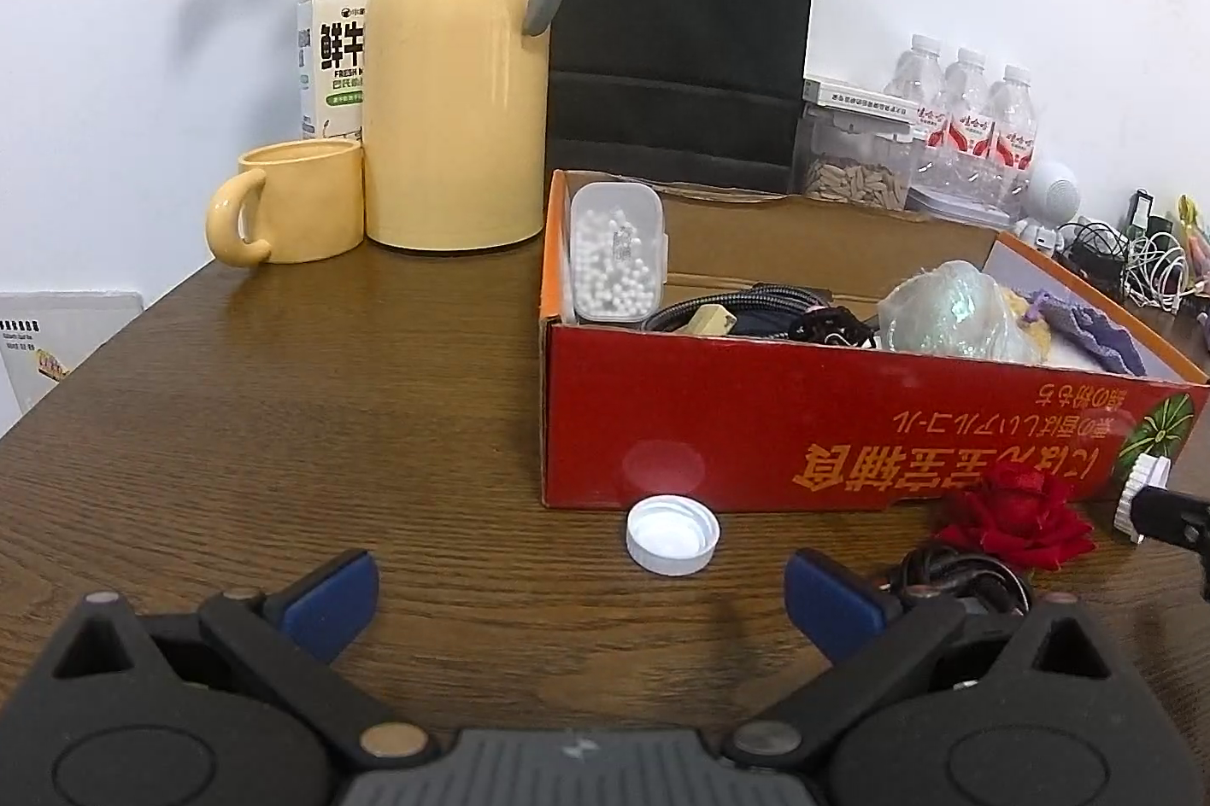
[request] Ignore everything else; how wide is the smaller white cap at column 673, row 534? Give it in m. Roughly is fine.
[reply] 0.03 metres
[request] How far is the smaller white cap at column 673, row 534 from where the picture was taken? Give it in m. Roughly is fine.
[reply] 0.20 metres
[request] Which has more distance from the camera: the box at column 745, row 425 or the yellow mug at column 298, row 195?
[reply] the yellow mug
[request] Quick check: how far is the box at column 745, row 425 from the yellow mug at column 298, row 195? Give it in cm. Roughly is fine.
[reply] 35 centimetres
